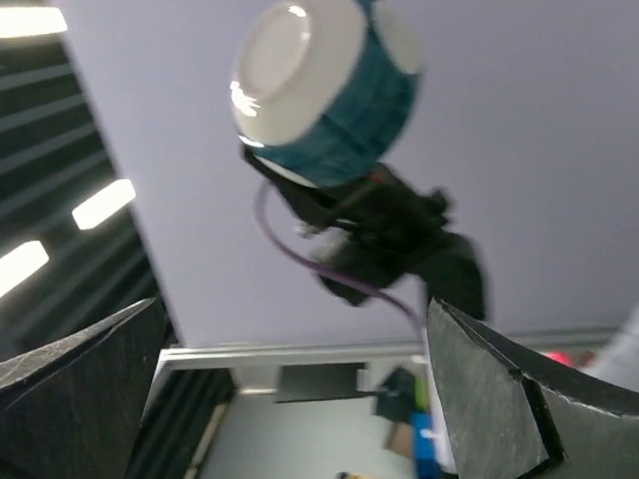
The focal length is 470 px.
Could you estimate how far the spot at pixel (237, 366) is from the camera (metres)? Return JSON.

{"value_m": 0.965}

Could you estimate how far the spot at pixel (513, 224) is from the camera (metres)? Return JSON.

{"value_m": 0.711}

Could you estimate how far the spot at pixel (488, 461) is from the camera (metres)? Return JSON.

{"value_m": 0.097}

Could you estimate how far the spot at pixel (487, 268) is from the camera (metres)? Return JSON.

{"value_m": 0.755}

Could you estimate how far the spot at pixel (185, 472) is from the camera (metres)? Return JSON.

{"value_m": 3.499}

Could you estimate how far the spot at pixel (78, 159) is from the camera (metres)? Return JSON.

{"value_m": 2.828}

